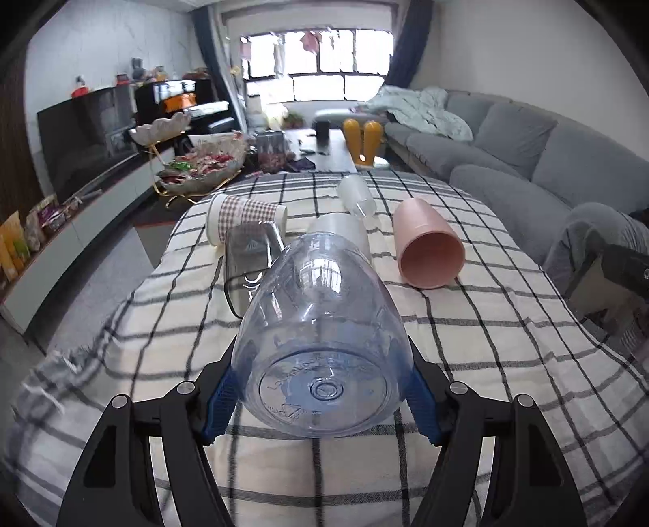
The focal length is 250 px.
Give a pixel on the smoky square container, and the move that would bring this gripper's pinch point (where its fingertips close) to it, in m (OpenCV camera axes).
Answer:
[250, 263], offset (-0.061, -0.045, 0.078)

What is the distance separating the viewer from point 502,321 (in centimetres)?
21.7

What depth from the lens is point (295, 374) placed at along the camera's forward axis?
0.255 feet

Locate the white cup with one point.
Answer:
(341, 230)

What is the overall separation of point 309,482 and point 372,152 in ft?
4.703

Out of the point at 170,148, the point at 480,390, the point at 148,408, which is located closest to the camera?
the point at 148,408

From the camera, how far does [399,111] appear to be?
1867mm

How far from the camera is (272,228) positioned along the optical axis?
25.2cm

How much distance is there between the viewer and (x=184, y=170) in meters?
0.601

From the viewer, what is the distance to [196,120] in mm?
1985

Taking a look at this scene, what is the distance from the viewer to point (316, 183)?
1.554ft

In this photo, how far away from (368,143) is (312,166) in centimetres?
62.3

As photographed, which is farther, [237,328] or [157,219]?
[157,219]

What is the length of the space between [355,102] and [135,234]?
4.333 metres

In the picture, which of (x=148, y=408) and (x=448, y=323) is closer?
(x=148, y=408)

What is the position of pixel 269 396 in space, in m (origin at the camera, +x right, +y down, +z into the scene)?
(-0.019, 0.044, 0.081)

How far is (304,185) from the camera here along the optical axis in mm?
468

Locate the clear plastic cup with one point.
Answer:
(323, 345)

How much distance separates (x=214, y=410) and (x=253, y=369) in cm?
2.0

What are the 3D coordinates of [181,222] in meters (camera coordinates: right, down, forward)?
(-0.248, -0.095, 0.386)
